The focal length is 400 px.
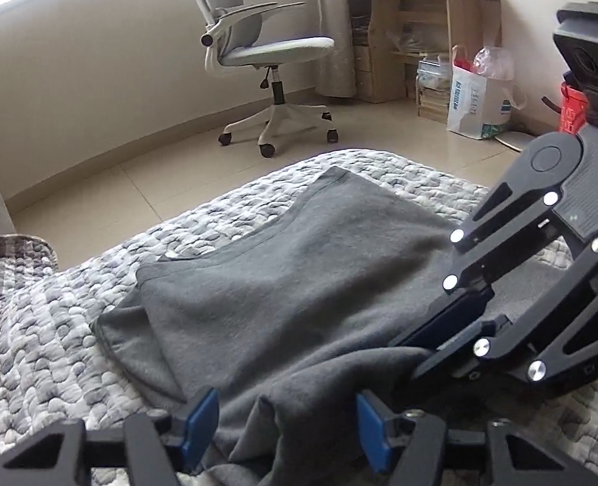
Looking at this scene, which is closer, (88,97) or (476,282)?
(476,282)

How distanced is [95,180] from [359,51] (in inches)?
65.39

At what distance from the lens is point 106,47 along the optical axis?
67.54 inches

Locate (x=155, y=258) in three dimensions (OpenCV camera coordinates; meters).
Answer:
(-0.144, 0.013, 0.384)

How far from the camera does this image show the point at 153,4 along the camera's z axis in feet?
5.729

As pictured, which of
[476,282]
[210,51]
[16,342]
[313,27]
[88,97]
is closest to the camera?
[476,282]

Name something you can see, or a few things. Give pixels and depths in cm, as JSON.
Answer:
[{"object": "white office chair", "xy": [257, 49], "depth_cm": 161.0}, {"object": "quilted sofa cover", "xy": [1, 348], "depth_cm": 28.0}, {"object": "grey knit garment", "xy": [284, 290], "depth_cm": 27.5}]

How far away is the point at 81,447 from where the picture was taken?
0.072m

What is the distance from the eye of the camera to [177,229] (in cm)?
43.6

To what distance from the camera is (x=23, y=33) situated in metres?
1.428

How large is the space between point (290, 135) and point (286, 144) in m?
0.112

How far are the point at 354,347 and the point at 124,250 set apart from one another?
11.65 inches

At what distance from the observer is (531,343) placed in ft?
0.424

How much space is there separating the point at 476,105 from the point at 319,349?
1757 millimetres

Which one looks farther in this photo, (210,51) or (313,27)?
(313,27)

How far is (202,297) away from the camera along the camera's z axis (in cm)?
28.0

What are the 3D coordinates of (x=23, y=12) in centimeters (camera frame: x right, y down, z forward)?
(-131.1, -121.5, 137.9)

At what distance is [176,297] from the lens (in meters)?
0.281
